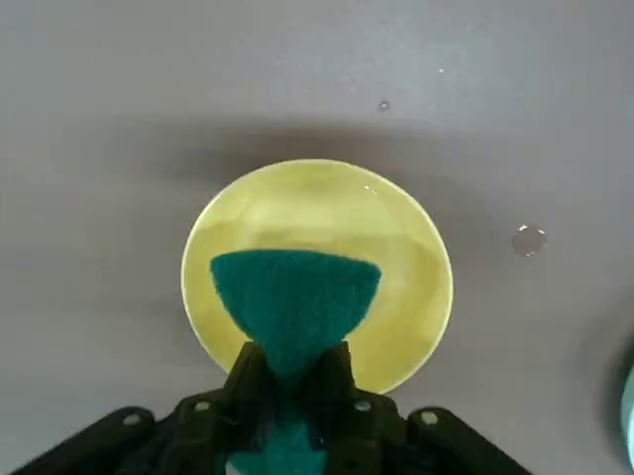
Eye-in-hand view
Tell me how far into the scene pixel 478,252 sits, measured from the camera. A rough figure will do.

The depth is 20 centimetres.

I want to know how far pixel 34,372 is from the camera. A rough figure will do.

Roughly 25 centimetres.

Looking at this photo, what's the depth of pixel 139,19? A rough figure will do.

Close to 18 centimetres.

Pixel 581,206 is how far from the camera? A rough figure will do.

Roughly 19 centimetres.

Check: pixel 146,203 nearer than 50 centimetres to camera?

yes

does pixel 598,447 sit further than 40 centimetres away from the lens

no

